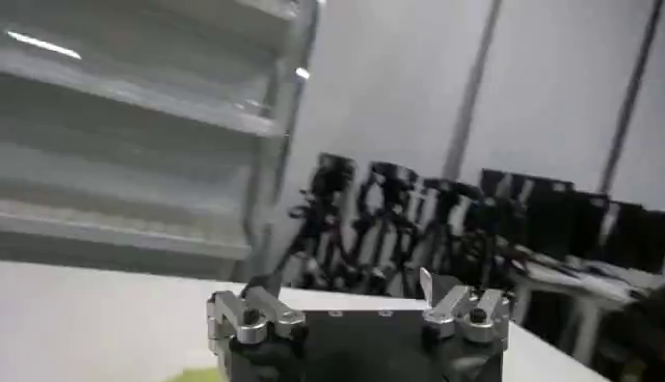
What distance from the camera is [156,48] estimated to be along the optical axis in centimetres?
122.4

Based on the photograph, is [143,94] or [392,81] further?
[392,81]

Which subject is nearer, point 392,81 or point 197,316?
point 197,316

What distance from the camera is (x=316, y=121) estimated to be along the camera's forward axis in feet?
5.375

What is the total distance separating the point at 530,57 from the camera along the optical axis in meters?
2.064

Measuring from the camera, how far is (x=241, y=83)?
1.347m

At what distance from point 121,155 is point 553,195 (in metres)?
1.792

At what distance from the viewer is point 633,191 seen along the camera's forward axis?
2.516 metres

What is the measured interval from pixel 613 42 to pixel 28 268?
3150 millimetres

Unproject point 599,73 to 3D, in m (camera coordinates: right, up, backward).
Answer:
(1.786, 0.824, -2.286)

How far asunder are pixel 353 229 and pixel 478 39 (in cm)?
140.6

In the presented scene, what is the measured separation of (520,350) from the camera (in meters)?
0.578

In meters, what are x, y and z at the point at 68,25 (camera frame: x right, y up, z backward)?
(-0.879, 0.563, -1.126)

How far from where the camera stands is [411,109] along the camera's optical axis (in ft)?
5.990

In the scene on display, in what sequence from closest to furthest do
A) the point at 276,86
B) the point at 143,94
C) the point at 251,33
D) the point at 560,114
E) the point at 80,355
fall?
the point at 80,355
the point at 143,94
the point at 251,33
the point at 276,86
the point at 560,114

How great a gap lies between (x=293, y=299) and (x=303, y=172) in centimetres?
110.6

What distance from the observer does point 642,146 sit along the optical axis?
247.9 cm

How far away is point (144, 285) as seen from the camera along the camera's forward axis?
489 millimetres

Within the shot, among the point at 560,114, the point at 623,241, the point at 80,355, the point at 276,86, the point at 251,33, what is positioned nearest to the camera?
the point at 80,355

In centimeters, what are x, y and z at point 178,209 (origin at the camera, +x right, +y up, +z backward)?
(-56.5, -5.0, -124.3)

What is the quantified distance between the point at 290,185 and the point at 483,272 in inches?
37.02

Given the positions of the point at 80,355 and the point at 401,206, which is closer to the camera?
the point at 80,355

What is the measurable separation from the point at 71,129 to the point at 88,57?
252 millimetres
